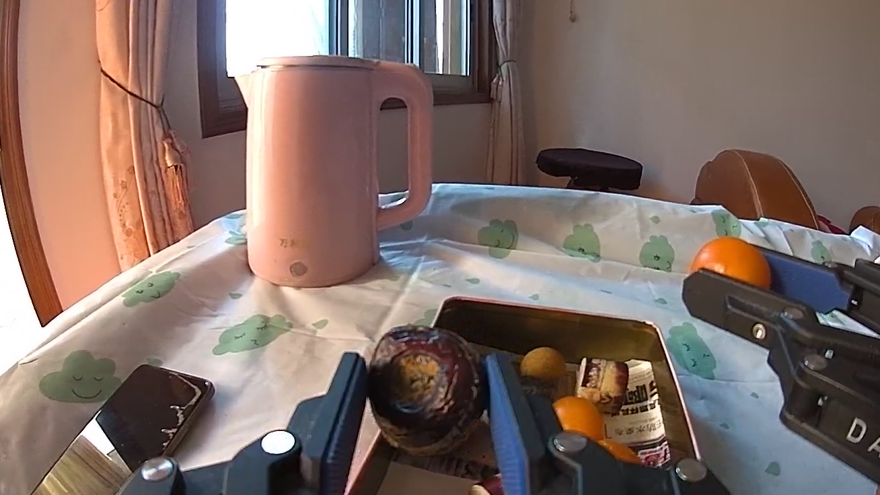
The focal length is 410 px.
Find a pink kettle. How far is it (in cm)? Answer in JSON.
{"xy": [329, 170], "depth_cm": 35.5}
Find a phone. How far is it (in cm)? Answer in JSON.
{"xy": [157, 409], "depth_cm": 20.8}
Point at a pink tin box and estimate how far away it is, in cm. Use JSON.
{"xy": [672, 379], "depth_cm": 19.4}
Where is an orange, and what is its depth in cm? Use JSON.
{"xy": [732, 258], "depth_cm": 11.9}
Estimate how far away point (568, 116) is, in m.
2.40
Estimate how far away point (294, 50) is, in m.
1.22
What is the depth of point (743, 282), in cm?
10.7
